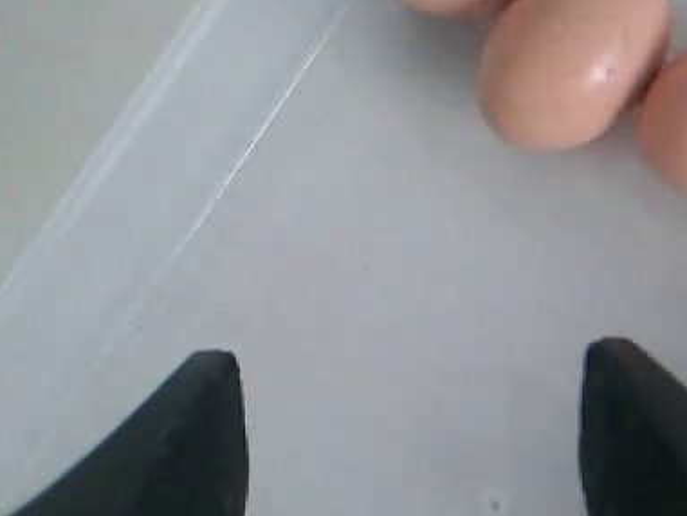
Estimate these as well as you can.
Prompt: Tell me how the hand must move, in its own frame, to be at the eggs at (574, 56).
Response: 1.7 in to the right, 0.9 in up and 4.4 in forward.

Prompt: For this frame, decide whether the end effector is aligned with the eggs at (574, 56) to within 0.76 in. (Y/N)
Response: N.

